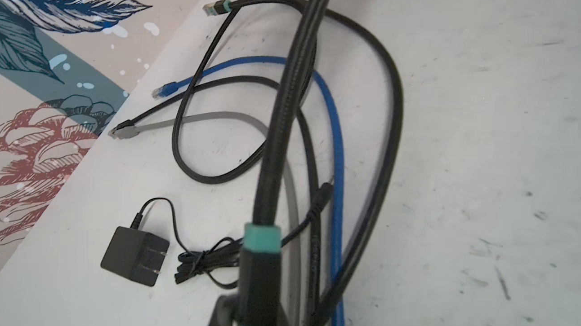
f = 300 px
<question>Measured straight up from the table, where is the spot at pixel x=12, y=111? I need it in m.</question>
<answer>0.106 metres</answer>
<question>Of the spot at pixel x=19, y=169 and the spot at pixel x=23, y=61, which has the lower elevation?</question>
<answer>the spot at pixel x=19, y=169</answer>
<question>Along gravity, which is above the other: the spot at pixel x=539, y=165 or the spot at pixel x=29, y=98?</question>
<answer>the spot at pixel x=29, y=98</answer>
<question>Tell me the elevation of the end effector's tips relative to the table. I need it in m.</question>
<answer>0.085 metres</answer>
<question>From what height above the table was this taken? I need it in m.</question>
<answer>0.169 metres</answer>
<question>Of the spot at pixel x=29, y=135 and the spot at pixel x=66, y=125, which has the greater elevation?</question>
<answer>the spot at pixel x=29, y=135</answer>
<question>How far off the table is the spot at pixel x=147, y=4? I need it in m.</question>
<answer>0.050 metres</answer>
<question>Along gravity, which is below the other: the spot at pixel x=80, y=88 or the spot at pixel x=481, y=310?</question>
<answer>the spot at pixel x=481, y=310</answer>
